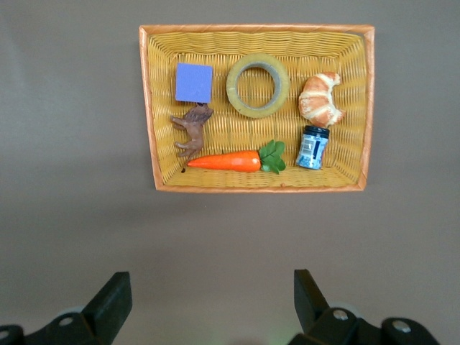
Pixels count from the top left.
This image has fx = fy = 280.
**Hand placement for shoving the tape away from the gripper: left or right side of it, from the camera's view?**
left

**If someone crossed the tape over to the gripper's opposite side, would it move left or right as seen by the camera?**
left

